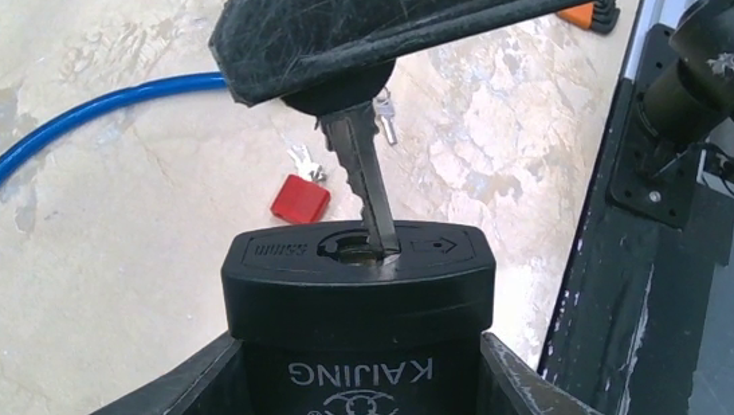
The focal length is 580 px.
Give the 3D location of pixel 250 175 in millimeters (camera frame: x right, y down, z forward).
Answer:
(-86, -23, 437)

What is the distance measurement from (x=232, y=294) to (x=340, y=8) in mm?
59

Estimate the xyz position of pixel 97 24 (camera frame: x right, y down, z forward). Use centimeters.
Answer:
(-21.1, -14.2, 47.2)

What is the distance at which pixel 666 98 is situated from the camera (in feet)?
1.491

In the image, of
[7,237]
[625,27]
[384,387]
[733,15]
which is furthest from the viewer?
[625,27]

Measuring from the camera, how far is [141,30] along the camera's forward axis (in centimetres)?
47.5

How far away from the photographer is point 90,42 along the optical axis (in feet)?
1.525

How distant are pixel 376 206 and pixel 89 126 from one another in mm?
383

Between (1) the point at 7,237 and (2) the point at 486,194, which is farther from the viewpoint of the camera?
(2) the point at 486,194

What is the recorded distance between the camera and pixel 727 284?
0.443 m

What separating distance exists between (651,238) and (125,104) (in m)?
0.422

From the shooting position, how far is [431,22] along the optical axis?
9.7cm

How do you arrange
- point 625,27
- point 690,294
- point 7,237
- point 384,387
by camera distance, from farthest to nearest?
point 625,27 → point 690,294 → point 7,237 → point 384,387

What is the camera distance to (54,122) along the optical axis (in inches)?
16.72

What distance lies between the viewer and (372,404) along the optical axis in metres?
0.121

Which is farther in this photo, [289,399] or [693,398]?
[693,398]

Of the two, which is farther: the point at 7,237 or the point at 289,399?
the point at 7,237

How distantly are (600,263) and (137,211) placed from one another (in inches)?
13.69

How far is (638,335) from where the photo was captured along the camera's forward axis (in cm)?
41.7

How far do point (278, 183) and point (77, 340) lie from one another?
0.171m

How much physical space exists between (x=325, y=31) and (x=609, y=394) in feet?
1.279

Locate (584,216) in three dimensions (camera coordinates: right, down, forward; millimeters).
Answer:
(175, 8, 456)

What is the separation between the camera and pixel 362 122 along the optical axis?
0.363ft
